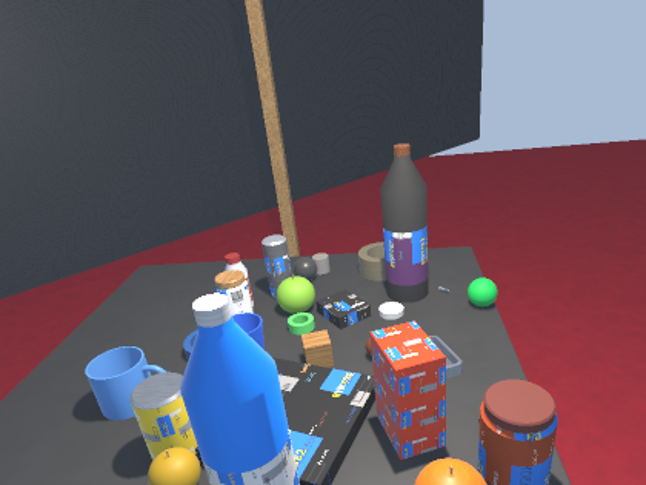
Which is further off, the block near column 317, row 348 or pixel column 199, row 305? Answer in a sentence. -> That would be the block near column 317, row 348.
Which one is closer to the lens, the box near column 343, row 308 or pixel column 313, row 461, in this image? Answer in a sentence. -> The nearer one is pixel column 313, row 461.
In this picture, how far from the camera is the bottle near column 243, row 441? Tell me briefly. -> Depth: 0.41 meters.
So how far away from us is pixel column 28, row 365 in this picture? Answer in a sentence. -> The depth is 2.24 meters.
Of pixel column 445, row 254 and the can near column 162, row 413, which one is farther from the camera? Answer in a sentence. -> Pixel column 445, row 254 sits farther back.
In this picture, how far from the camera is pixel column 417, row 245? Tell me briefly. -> Maybe 0.94 meters.
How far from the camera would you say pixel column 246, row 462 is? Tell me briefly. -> Close to 0.42 meters.
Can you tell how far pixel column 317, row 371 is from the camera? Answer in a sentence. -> It's roughly 0.76 meters from the lens.
